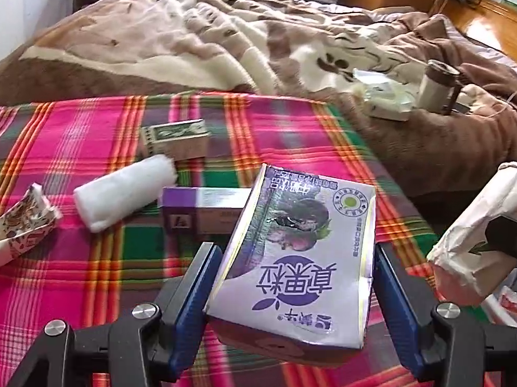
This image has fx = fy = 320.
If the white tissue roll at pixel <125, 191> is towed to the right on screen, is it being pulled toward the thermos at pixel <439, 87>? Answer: yes
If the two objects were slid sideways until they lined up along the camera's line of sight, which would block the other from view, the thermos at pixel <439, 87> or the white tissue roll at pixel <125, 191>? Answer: the white tissue roll
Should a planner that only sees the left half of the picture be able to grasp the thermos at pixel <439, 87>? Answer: no
